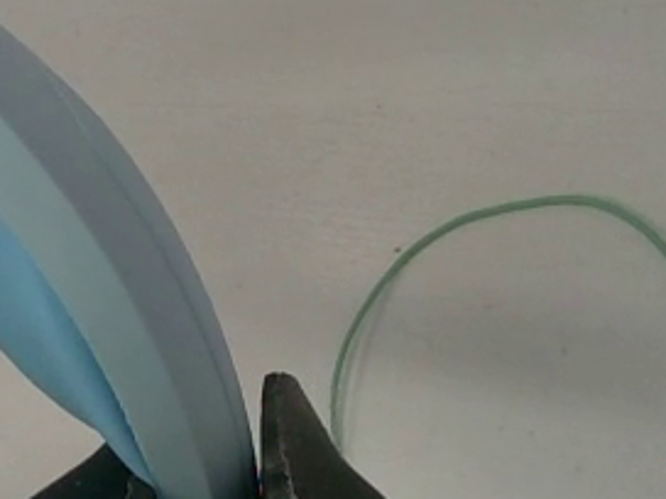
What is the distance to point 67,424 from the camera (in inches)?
22.63

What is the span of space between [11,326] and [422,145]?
370 mm

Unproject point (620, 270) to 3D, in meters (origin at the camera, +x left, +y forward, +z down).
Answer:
(-0.116, 0.396, 0.009)

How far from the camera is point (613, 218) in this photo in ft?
1.31

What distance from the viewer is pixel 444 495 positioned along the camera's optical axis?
0.43 m

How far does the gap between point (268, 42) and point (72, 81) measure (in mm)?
160

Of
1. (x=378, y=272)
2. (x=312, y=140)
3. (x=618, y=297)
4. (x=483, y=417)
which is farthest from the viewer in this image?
(x=312, y=140)

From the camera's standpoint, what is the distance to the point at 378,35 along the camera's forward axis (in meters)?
0.48

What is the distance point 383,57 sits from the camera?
473 mm

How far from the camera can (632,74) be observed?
15.87 inches

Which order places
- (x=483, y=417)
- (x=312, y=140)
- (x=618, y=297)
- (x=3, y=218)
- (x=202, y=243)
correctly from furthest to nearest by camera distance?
(x=202, y=243)
(x=312, y=140)
(x=483, y=417)
(x=618, y=297)
(x=3, y=218)

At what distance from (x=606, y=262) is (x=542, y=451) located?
8.3 centimetres

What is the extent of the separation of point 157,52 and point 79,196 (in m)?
0.49

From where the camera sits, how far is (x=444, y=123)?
0.45m

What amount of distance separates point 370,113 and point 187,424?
1.277 ft

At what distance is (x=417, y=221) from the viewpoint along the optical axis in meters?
0.45

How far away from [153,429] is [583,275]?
33.2cm

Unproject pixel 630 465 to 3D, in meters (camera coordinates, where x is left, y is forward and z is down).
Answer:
(-0.118, 0.385, 0.086)

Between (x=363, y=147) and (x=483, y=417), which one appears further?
(x=363, y=147)

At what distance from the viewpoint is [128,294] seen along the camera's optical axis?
3.57 inches

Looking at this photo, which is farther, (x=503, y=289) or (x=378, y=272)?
(x=378, y=272)

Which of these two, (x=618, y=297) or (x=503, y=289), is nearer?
(x=618, y=297)

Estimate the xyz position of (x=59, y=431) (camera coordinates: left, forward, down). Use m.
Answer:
(0.169, 0.578, 0.112)
